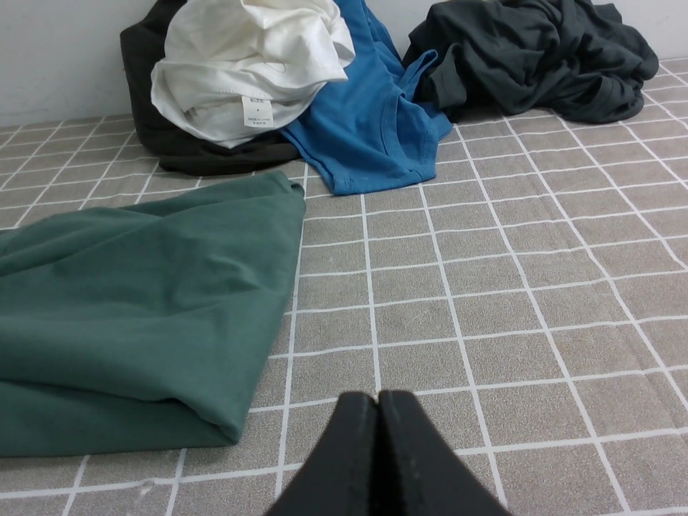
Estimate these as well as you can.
Comparing how far the spot at pixel 623,29 and the spot at pixel 334,464 are from the camera, the farther is the spot at pixel 623,29.
The depth of the spot at pixel 26,481 is 12.4 inches.
A straight line from the spot at pixel 26,481 to the spot at pixel 334,464 would be 11.2 inches long.
In this photo, of the spot at pixel 555,190 and the spot at pixel 254,292, the one closer to the camera is the spot at pixel 254,292.
From the lens, the spot at pixel 378,75 is about 24.4 inches away.
The spot at pixel 112,204 lies at roughly 22.1 inches from the camera.
